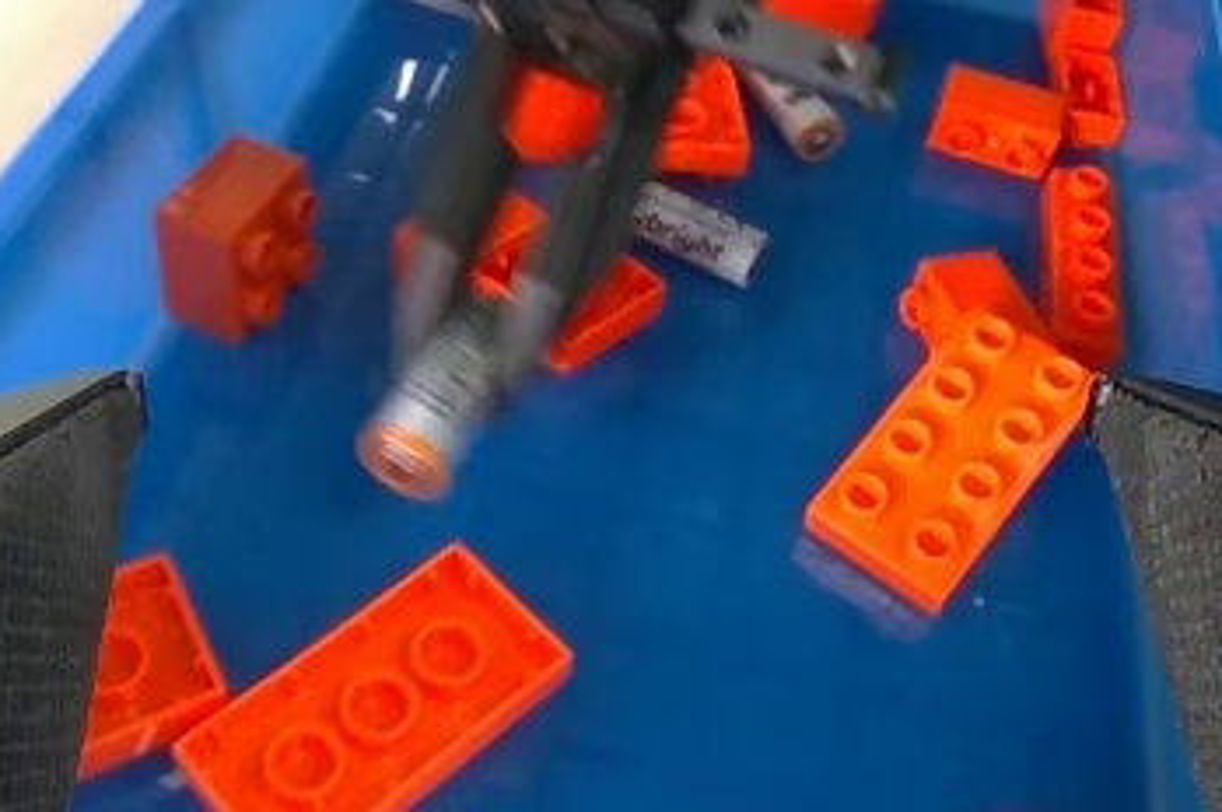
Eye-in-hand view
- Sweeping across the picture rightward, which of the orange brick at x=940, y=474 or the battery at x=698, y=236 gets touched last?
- the orange brick
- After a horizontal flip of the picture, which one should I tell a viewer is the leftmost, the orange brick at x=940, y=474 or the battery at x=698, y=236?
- the orange brick
